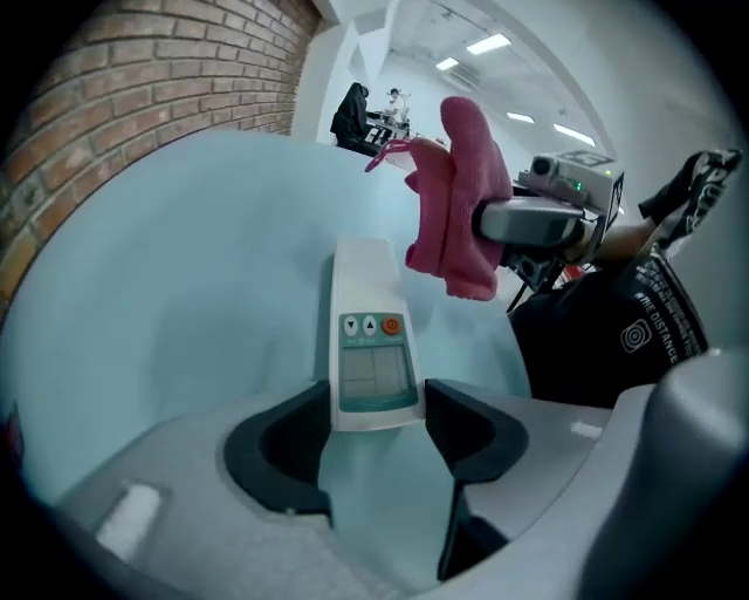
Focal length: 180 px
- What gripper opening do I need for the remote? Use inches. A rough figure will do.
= 2
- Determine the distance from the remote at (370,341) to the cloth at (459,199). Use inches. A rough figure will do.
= 4
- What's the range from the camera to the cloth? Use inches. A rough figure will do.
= 3
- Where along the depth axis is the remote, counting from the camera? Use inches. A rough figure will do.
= 4
